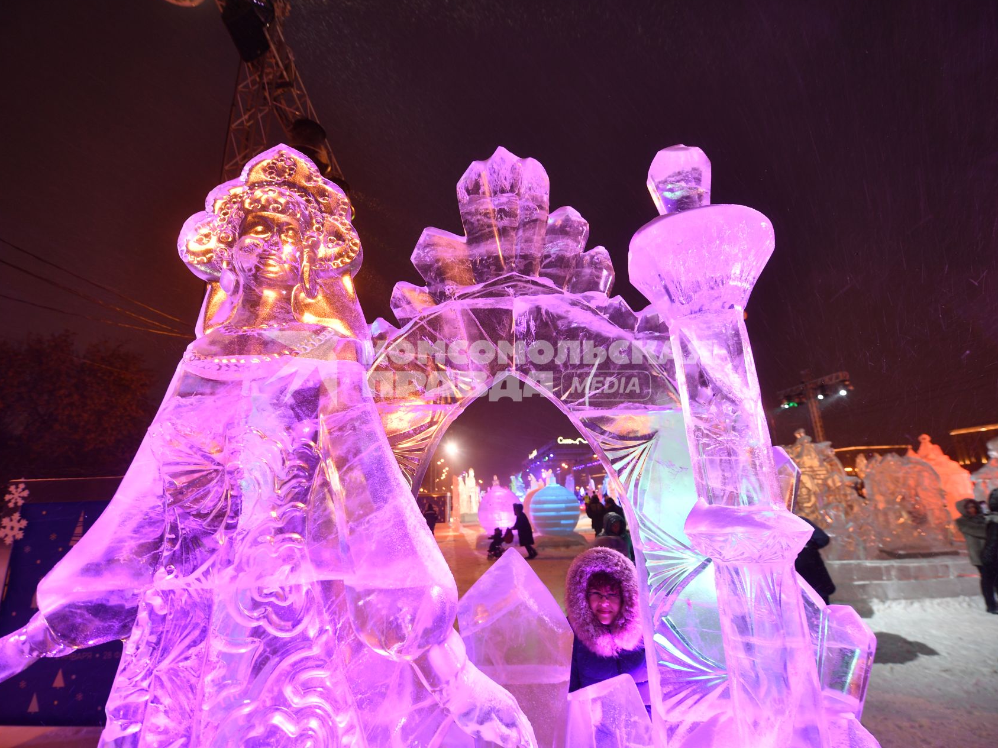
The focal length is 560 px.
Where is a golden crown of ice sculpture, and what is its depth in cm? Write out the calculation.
Pixel: (274, 197)
Endpoints: (181, 229), (349, 206)
Size in pixels = √((349 - 181)² + (229 - 206)²) = 170 px
Physical size ≈ 46.9 cm
Distance = focal length × physical size / size in pixels = 560 × 46.9 / 170 = 154.5 cm
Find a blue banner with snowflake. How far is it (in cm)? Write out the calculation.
Pixel: (26, 569)
Endpoints: (48, 725), (51, 481)
Size in pixels = √((51 - 48)² + (725 - 481)²) = 244 px
Physical size ≈ 133.1 cm
Distance = focal length × physical size / size in pixels = 560 × 133.1 / 244 = 305.5 cm
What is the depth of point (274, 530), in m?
1.320
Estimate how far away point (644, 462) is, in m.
1.586
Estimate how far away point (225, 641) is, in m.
1.243
